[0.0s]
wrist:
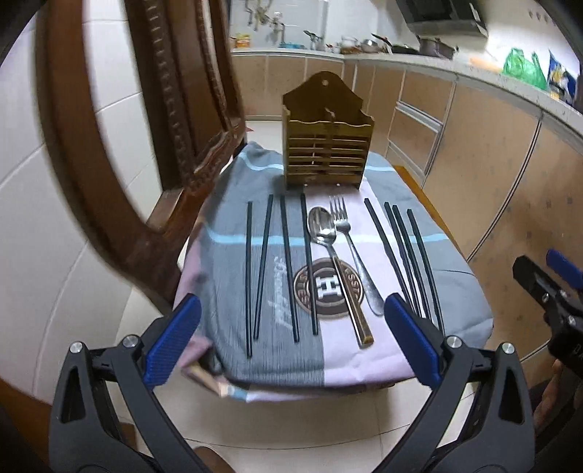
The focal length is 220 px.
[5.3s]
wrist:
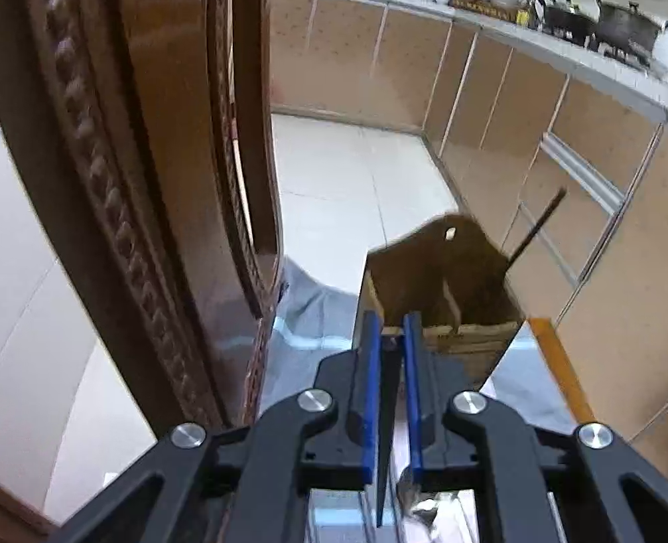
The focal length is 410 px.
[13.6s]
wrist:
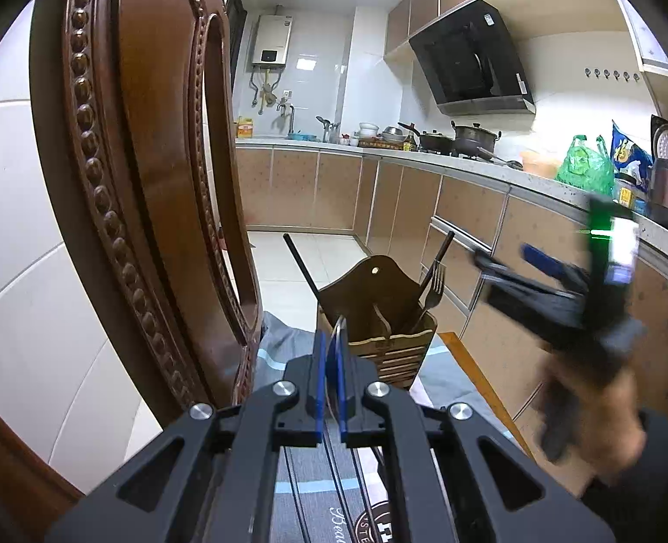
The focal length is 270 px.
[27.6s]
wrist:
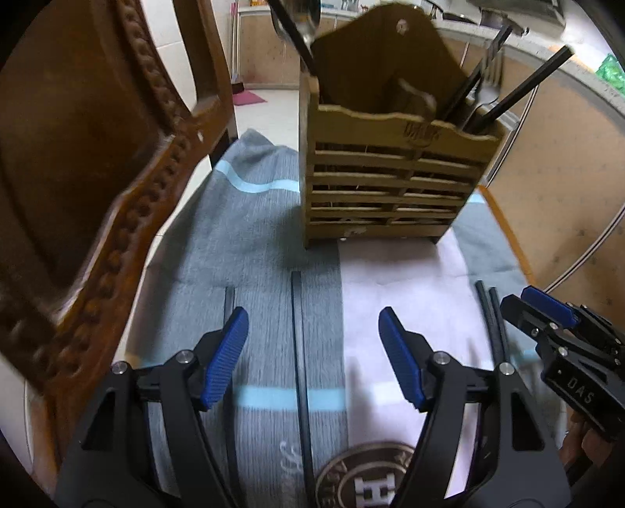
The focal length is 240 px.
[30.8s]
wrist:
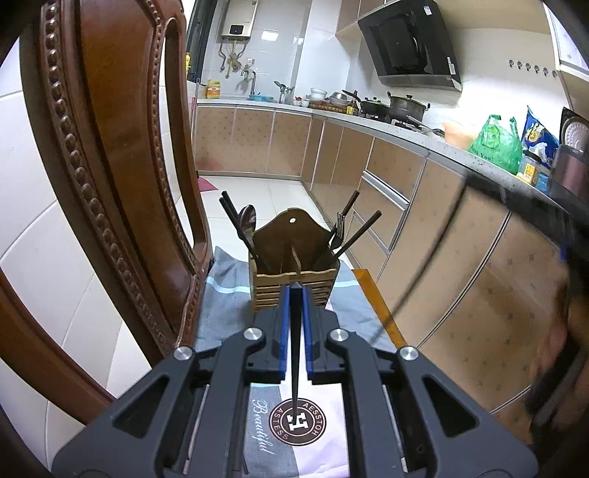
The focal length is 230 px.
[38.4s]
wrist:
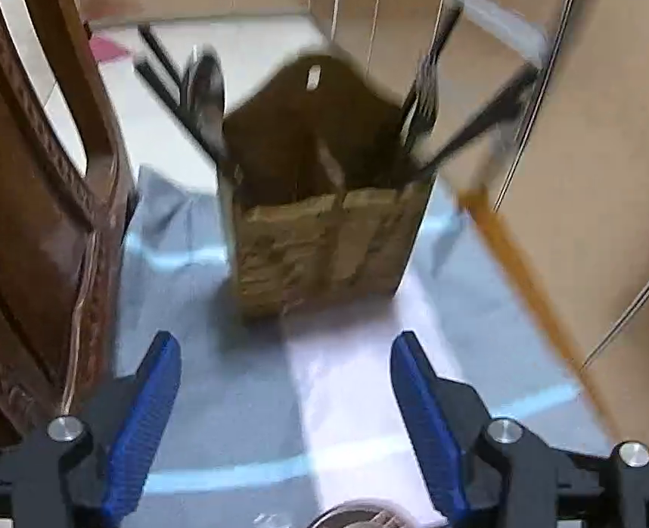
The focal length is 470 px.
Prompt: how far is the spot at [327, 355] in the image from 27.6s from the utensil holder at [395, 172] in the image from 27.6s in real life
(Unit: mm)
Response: about 134 millimetres

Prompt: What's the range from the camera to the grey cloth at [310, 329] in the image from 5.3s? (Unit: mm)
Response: about 487 millimetres

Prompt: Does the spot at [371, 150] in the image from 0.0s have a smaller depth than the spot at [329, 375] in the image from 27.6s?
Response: no

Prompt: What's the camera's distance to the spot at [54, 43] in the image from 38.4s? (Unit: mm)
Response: about 285 millimetres

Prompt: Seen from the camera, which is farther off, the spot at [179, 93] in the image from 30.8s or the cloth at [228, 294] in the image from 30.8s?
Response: the cloth at [228, 294] in the image from 30.8s

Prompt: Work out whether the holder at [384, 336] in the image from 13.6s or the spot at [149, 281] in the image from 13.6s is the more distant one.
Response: the holder at [384, 336] in the image from 13.6s

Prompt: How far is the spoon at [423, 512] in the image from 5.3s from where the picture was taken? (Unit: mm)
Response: about 319 millimetres

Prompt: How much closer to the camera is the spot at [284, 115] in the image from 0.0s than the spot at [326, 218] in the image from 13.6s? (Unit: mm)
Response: 1997 millimetres

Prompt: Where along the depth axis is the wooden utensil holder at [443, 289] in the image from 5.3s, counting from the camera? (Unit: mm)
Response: about 366 millimetres

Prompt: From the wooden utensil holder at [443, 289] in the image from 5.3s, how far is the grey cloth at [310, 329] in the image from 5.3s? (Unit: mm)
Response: about 184 millimetres

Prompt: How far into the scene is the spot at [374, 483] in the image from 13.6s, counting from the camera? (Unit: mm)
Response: about 239 millimetres

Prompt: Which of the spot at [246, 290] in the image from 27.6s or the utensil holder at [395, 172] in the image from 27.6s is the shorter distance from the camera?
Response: the utensil holder at [395, 172] in the image from 27.6s

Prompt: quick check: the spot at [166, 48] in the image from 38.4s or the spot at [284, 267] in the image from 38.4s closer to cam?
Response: the spot at [284, 267] in the image from 38.4s

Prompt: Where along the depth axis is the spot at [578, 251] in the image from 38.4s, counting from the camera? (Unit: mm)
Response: about 764 millimetres

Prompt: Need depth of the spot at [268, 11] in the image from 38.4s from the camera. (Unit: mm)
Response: about 2038 millimetres

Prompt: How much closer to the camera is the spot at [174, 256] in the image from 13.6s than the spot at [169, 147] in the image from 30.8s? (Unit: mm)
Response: 1076 millimetres

